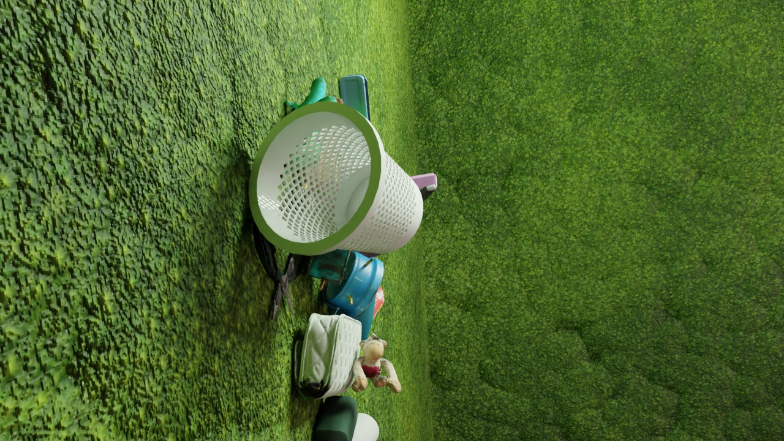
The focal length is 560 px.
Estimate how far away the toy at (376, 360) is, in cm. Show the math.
Opposite edges: (375, 334), (375, 387)
Actual size: about 9.3 cm
Size in pixels = 387 - 334 = 53 px
Distance = focal length * actual size / size in pixels = 560 * 9.3 / 53 = 98.3 cm
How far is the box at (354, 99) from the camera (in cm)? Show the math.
Opposite edges: (362, 75), (367, 119)
Actual size: about 10.4 cm
Size in pixels = sqrt((367 - 362)^2 + (119 - 75)^2) = 44 px
Distance = focal length * actual size / size in pixels = 560 * 10.4 / 44 = 132.4 cm
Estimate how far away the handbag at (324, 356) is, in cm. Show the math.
Opposite edges: (325, 315), (325, 398)
Actual size: about 14.2 cm
Size in pixels = 398 - 315 = 83 px
Distance = focal length * actual size / size in pixels = 560 * 14.2 / 83 = 95.8 cm
